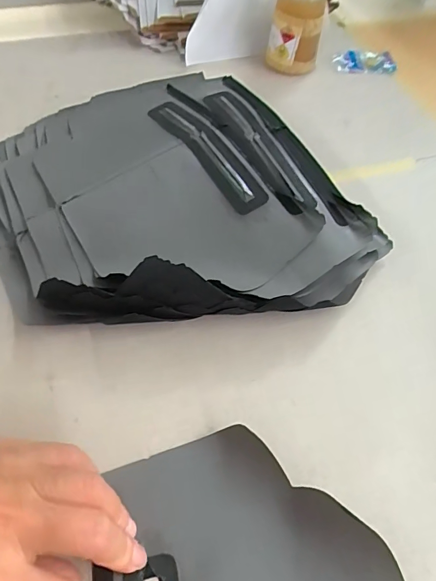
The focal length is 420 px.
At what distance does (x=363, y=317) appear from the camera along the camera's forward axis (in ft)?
1.108

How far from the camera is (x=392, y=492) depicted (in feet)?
0.860

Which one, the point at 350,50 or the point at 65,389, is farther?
the point at 350,50

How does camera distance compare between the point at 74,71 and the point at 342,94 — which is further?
the point at 74,71

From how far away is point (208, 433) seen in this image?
0.904 feet

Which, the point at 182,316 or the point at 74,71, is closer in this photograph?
the point at 182,316

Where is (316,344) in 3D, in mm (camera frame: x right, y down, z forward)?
(76, 41, 321)

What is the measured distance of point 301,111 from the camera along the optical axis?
49.1 centimetres

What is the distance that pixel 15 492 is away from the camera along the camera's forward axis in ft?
0.649

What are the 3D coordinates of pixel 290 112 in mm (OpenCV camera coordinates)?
(84, -207, 487)

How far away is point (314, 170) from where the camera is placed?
35.8cm

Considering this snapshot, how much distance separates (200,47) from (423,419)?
1.603ft

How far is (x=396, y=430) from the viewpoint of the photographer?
0.290 m

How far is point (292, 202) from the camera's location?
33.4cm

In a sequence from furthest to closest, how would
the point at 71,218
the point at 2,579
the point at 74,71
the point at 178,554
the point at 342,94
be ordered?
the point at 74,71
the point at 342,94
the point at 71,218
the point at 178,554
the point at 2,579

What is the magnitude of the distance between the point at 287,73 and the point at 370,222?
12.44 inches

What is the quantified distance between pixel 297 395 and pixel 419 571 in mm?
119

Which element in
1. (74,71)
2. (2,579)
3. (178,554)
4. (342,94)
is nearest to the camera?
(2,579)

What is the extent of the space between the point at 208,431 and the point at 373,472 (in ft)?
0.360

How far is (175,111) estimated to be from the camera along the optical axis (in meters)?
0.413

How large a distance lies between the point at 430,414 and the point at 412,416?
0.013 metres

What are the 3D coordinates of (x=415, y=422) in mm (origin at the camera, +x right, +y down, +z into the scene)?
(139, 93, 294)

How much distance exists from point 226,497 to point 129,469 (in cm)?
6.2
